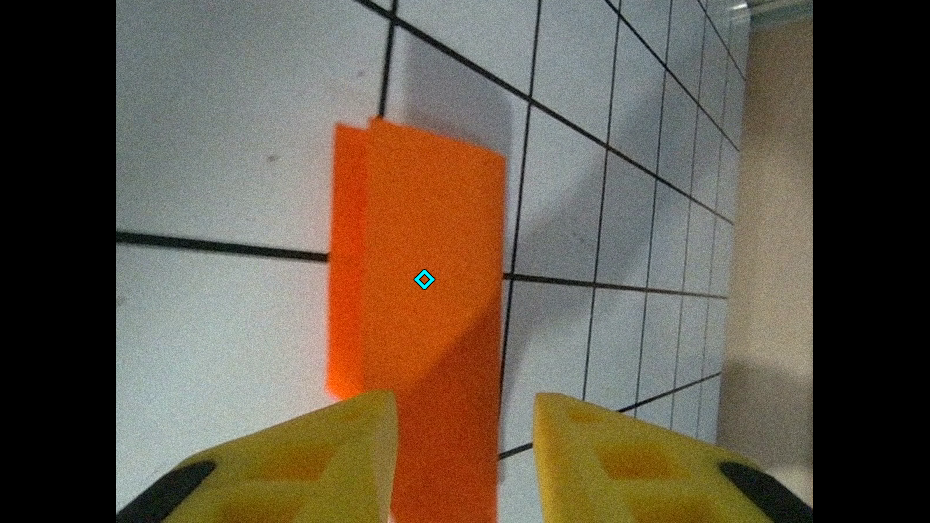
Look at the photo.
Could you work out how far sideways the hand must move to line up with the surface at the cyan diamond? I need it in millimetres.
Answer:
16 left
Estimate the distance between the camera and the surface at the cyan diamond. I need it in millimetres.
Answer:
196
